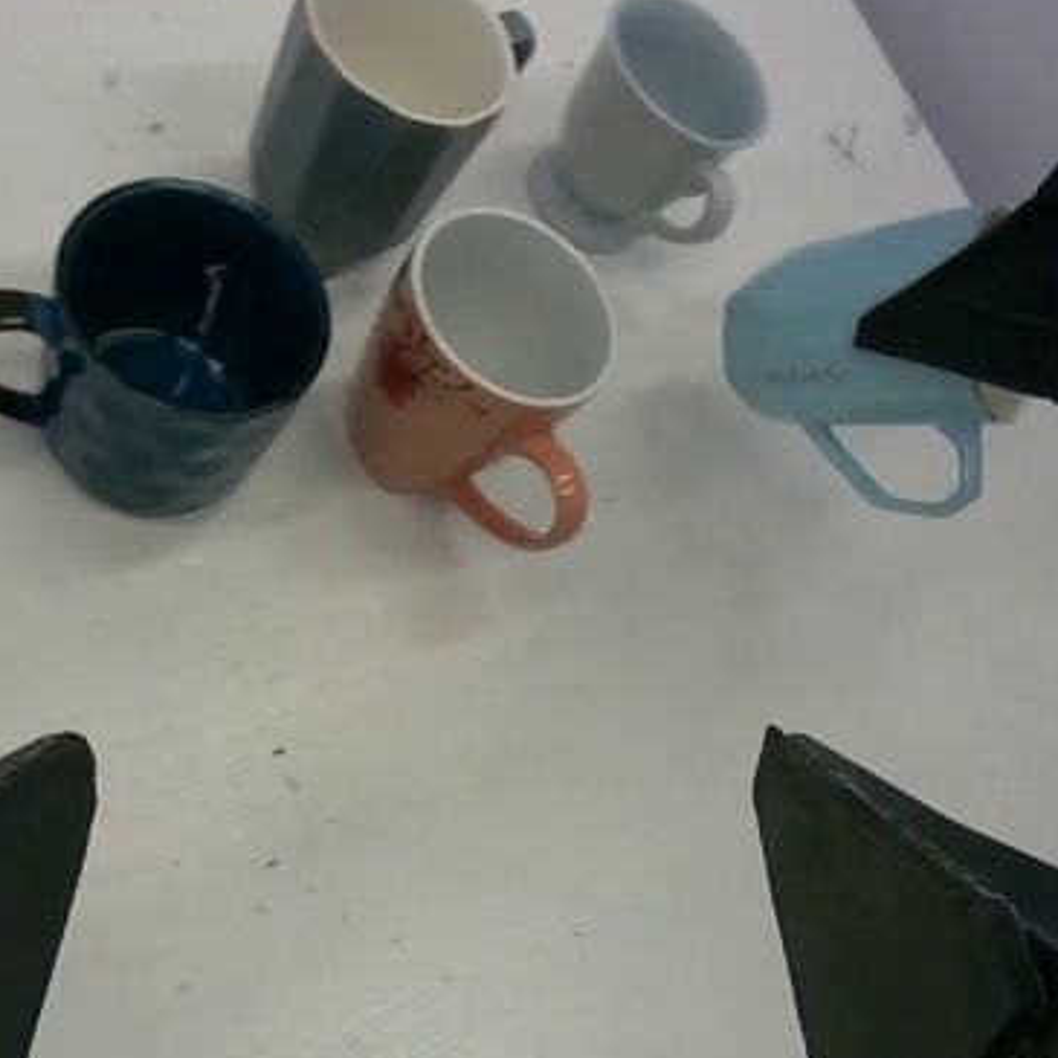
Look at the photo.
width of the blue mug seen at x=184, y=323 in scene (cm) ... 8
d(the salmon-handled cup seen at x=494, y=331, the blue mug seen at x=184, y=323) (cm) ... 12
